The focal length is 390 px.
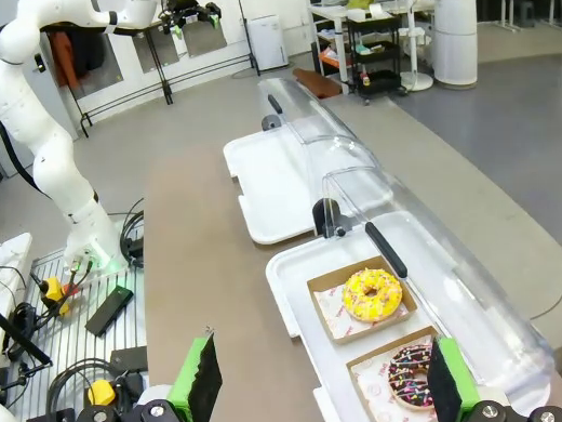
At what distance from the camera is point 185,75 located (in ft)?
13.62

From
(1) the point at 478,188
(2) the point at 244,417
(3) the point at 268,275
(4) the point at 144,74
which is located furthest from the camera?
(4) the point at 144,74

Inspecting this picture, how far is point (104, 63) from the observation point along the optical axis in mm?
3803

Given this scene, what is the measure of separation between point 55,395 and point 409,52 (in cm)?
338.6

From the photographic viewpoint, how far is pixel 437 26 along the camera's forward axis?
2.95 m

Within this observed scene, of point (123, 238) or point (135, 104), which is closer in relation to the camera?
point (123, 238)

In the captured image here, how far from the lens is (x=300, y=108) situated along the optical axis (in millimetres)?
842

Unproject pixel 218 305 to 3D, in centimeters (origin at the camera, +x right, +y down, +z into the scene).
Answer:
(-11.4, 17.0, 68.6)

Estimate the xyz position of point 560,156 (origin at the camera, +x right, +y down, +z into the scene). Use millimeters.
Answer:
(1910, -408, 2191)

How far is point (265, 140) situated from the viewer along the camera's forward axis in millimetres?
1090

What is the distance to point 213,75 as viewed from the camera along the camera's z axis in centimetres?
420.9

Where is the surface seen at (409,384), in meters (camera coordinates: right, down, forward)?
(0.167, 0.228, 0.460)

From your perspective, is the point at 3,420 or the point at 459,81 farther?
the point at 459,81

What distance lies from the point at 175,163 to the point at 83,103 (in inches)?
142.68

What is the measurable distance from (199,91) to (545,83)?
11.785ft

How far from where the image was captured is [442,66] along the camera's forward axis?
10.312 feet

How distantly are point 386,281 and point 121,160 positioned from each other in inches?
121.14

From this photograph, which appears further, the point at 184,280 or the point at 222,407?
the point at 184,280

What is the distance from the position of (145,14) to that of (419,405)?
1.08 meters

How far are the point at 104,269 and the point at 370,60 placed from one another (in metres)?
2.75

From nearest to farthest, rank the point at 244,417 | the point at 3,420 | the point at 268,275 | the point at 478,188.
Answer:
the point at 3,420, the point at 244,417, the point at 268,275, the point at 478,188

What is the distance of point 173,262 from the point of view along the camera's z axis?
0.80 metres

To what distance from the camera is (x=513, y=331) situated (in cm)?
34.9
